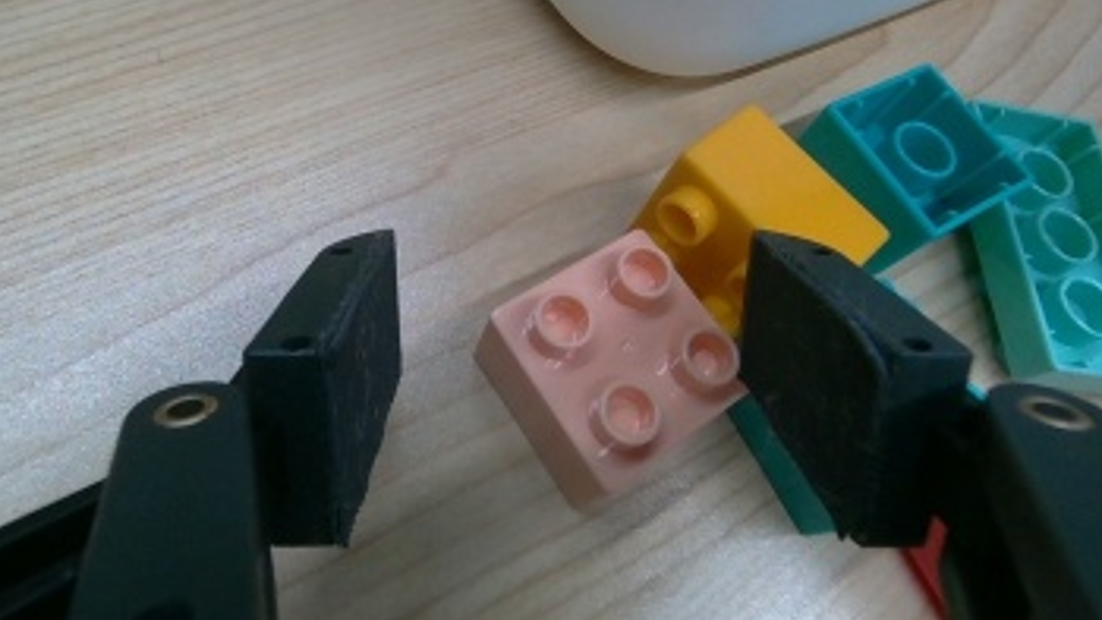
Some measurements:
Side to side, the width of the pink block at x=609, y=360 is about 3.5 cm.
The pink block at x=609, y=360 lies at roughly 10.4 cm from the camera.
